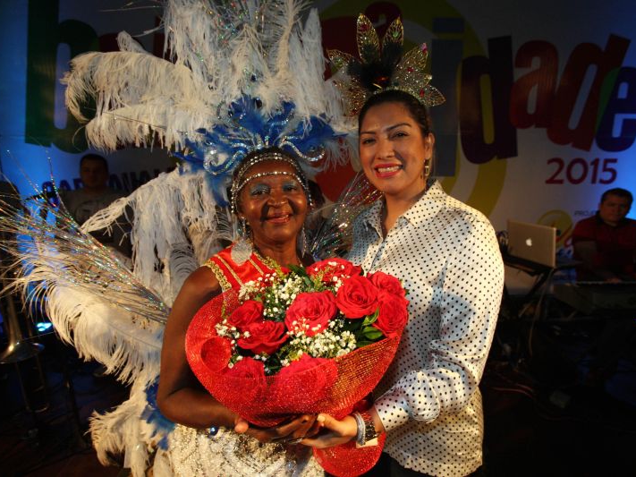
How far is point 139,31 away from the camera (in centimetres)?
543

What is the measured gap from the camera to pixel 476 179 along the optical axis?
6063 millimetres

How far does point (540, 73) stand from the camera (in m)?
5.82

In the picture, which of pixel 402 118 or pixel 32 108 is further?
pixel 32 108

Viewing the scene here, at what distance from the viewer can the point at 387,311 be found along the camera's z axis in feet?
3.73

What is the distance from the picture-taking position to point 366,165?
1.67m

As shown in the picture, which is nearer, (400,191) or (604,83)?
(400,191)

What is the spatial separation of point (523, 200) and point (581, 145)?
1.28m

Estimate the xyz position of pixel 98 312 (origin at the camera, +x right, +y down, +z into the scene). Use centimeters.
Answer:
(-115, 39, 191)

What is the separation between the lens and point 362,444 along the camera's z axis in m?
1.26

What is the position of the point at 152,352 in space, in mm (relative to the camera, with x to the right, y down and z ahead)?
(-860, 591, 1893)

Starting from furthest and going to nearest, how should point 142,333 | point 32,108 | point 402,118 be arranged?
1. point 32,108
2. point 142,333
3. point 402,118

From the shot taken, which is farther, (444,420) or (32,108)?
(32,108)

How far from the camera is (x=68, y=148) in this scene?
18.5ft

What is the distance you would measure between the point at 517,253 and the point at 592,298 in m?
0.98

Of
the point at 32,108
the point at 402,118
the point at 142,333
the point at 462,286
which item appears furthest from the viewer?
the point at 32,108

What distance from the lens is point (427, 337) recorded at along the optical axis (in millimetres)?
1462

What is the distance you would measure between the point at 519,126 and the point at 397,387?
5.98 meters

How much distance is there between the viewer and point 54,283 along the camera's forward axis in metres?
1.91

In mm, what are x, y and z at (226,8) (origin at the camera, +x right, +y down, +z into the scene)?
(-445, -1121, 1779)

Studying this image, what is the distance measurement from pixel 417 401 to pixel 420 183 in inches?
37.2

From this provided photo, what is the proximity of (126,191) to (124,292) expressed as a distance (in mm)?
4289

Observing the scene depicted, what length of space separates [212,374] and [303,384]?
30cm
